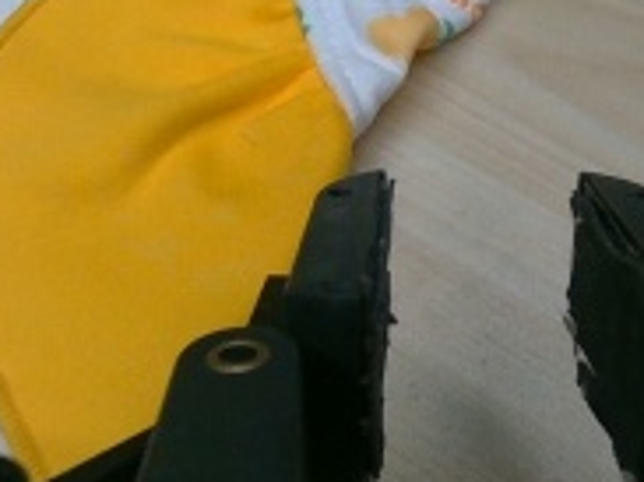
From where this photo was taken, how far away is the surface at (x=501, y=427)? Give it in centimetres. 12.8 cm
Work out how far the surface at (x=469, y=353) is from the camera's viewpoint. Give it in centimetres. 13.4 cm
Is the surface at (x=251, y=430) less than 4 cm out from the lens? no
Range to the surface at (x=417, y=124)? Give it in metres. 0.159 m
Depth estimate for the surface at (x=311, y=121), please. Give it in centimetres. 15.1 cm
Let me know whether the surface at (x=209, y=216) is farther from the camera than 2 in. yes
